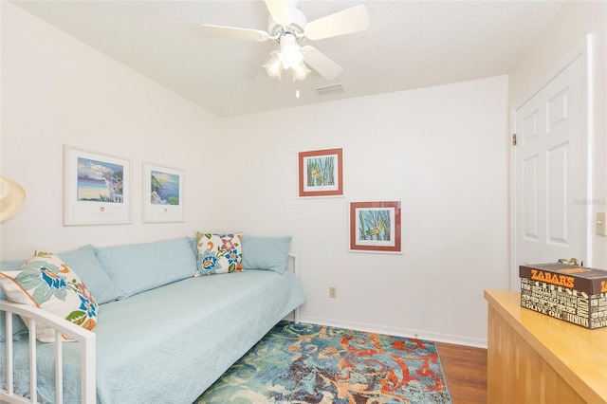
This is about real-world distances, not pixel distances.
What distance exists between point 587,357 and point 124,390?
158 cm

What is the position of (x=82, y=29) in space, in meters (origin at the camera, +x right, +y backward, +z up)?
(-1.47, -1.86, 1.14)

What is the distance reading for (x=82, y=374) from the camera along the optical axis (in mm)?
1035

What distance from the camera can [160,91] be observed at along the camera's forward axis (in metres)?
2.65

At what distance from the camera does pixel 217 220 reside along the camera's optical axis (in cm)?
344

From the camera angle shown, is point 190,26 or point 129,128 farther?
point 129,128

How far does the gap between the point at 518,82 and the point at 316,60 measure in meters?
1.70

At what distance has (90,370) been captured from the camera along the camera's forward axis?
104cm

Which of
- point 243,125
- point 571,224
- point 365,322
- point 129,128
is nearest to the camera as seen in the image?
point 571,224

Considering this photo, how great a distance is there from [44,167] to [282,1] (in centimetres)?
177

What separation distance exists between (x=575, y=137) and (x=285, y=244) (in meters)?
2.32

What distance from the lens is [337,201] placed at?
116 inches

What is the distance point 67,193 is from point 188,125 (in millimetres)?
1401

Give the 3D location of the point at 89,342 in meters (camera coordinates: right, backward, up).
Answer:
(-0.79, -1.04, -0.52)

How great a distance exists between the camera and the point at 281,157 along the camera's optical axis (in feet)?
10.5

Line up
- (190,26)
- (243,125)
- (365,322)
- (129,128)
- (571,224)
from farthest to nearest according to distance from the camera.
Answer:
(243,125) → (365,322) → (129,128) → (190,26) → (571,224)

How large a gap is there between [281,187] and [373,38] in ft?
5.72

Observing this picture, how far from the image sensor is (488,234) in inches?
97.4

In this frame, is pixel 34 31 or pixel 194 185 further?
pixel 194 185

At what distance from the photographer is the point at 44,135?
5.83 feet

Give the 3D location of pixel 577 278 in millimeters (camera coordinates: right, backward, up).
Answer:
(907, -930, -253)

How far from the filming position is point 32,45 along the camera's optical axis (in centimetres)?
172

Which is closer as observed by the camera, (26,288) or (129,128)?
(26,288)
